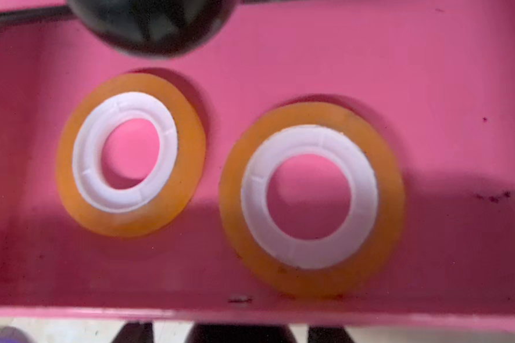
**Would the pink drawer @ <475, 72> have to move leftward in the picture to reach its centre?**
yes

**A hand reaching in from which edge of the photo is more likely to knock the pink drawer @ <475, 72>, right or left?**
right

